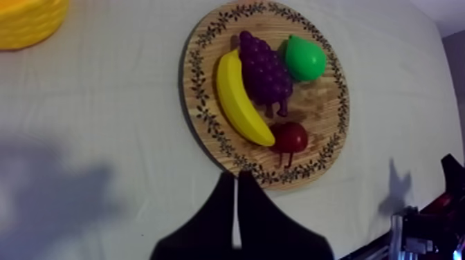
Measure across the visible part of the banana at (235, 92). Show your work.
True span ~ 13.4 cm
Edges: (221, 58), (257, 143)
Span in the image = sqrt((257 - 221)**2 + (143 - 58)**2) = 92 px
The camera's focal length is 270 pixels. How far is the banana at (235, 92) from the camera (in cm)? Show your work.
Depth = focal length * true span / span in the image = 270 * 13.4 / 92 = 39.3 cm
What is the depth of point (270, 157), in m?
0.41
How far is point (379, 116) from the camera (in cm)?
55.9
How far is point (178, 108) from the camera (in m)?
0.37
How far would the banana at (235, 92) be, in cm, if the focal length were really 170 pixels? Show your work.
Depth = focal length * true span / span in the image = 170 * 13.4 / 92 = 24.8 cm
